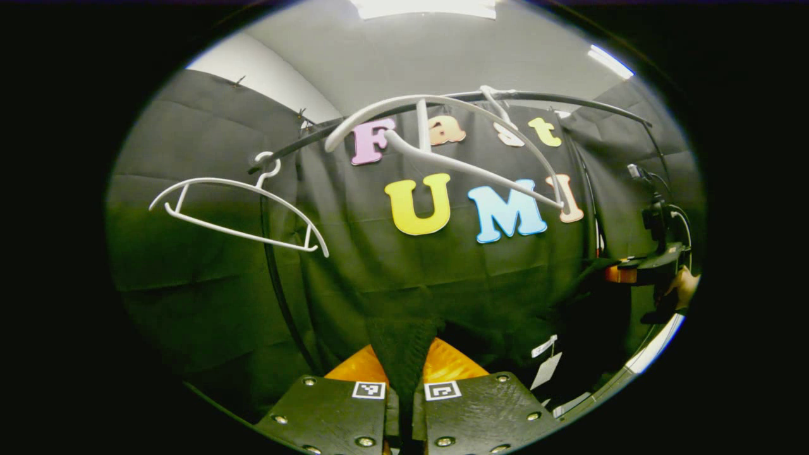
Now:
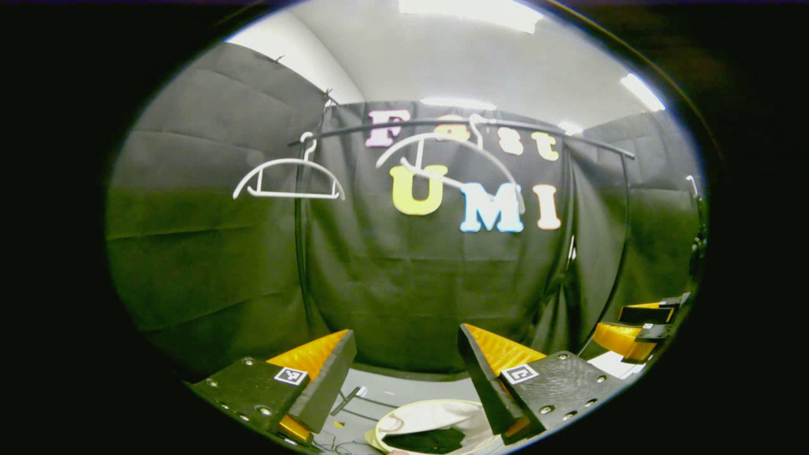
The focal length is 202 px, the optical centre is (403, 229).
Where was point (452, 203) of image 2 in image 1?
[462, 213]
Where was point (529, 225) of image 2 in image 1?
[552, 222]
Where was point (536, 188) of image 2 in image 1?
[549, 180]
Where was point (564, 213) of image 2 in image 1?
[583, 201]
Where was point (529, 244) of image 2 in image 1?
[556, 243]
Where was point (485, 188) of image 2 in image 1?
[496, 190]
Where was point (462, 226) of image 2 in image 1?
[480, 238]
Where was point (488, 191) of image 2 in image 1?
[499, 193]
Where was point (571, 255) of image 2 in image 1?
[600, 246]
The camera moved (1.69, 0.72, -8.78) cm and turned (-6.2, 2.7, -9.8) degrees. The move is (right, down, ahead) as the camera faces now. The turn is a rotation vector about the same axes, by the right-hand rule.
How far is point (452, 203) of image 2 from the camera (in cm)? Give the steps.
In image 1: (462, 213)
Lens distortion: small
Without the rotation = (462, 213) rotated by (6.2, -2.7, 9.8) degrees = (456, 201)
Parallax in x = 456 - 452 = 4 px, too small to triangulate
Depth ≈ 100.7 cm
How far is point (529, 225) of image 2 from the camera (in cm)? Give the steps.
In image 1: (552, 222)
Lens distortion: too large to triangulate
Depth ≈ 97.8 cm
